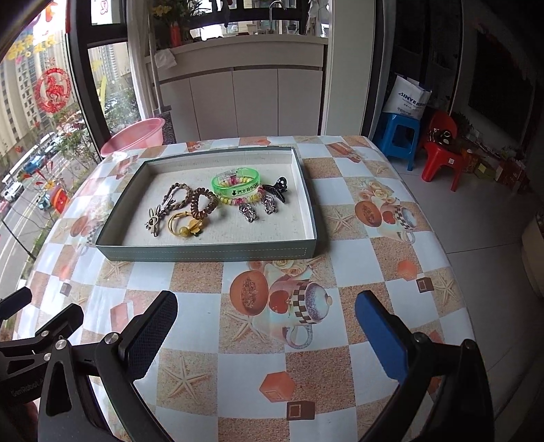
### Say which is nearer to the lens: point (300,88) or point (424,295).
Point (424,295) sits closer.

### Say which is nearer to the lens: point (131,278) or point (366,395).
Point (366,395) sits closer.

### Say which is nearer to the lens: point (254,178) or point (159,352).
Point (159,352) sits closer.

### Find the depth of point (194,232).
Looks like 0.259 m.

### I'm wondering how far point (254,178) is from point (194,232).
~0.128 m

